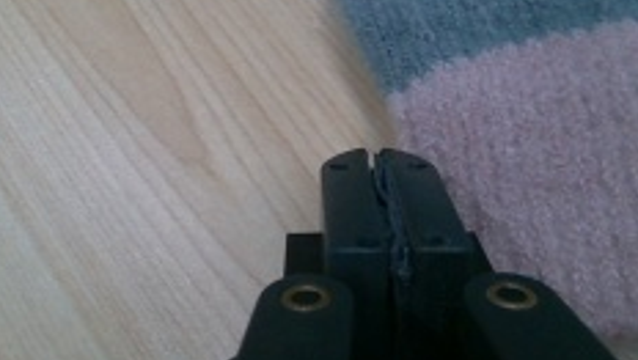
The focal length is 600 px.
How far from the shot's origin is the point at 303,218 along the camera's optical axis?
0.120m

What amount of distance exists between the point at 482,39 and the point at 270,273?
6.4 centimetres

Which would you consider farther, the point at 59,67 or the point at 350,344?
the point at 59,67

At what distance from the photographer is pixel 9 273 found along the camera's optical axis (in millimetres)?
127

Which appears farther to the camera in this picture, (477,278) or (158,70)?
(158,70)

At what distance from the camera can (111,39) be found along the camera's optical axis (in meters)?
0.134

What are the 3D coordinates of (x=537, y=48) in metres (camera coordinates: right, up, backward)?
(0.044, 0.027, -0.119)

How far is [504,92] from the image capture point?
0.118 meters

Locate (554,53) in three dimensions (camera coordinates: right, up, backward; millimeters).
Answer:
(47, 25, -119)

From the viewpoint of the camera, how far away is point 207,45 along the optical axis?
13.0cm

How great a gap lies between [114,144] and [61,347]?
43 millimetres

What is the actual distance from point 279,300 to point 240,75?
6.9 cm

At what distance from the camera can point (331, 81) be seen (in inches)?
4.91

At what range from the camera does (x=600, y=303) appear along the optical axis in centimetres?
10.6

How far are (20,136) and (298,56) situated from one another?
6.4 cm

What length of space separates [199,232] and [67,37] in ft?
0.184

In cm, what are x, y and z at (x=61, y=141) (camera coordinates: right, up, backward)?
(-5.6, 0.9, -13.1)

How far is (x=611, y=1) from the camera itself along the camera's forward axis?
11.9 cm

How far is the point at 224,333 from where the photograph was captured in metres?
0.118

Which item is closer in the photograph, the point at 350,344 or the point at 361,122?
the point at 350,344

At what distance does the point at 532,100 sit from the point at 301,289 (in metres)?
0.068
